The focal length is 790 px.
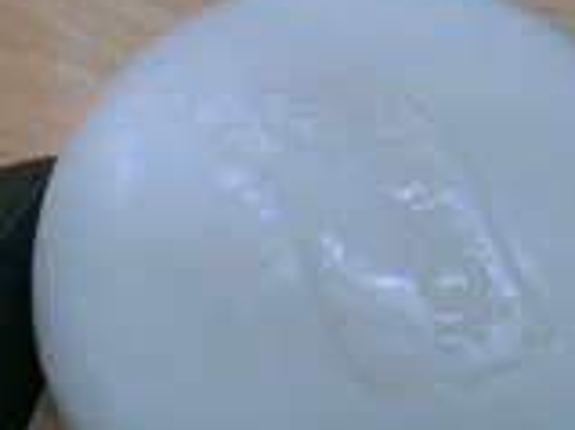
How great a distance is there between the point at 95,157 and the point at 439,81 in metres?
0.031

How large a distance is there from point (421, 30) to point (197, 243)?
2.8 cm

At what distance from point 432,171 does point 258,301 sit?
1.8 cm

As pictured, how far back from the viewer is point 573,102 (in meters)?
0.068

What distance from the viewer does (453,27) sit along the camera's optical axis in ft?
0.231

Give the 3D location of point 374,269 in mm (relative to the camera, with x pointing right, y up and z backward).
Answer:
(7, -4, -61)

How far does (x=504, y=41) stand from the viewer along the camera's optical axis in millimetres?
70

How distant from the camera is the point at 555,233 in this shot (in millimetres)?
62

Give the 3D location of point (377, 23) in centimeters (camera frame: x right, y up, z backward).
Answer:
(0.8, 1.7, -7.0)

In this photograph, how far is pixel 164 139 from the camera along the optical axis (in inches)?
2.67

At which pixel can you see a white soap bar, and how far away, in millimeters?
(377, 290), 61 millimeters

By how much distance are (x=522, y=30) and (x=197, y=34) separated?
30 millimetres

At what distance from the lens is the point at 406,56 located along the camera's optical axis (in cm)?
6.9

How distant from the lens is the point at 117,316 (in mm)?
63

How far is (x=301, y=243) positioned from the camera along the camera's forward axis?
6.3 centimetres
